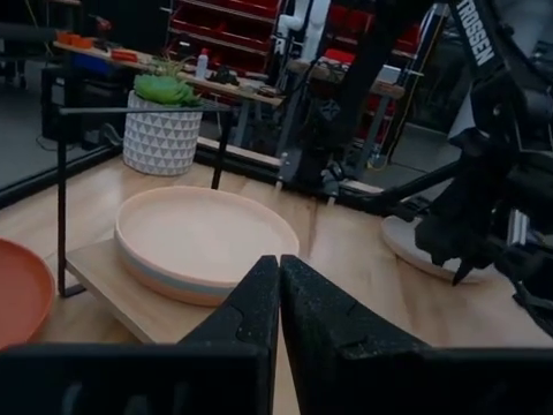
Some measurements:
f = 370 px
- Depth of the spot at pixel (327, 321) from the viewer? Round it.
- Looks like 0.07 m.
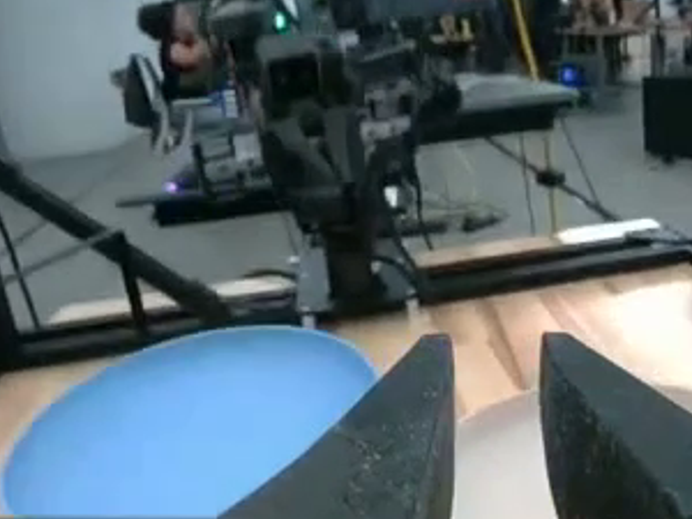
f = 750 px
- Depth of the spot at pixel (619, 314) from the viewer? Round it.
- Looks like 0.68 m.
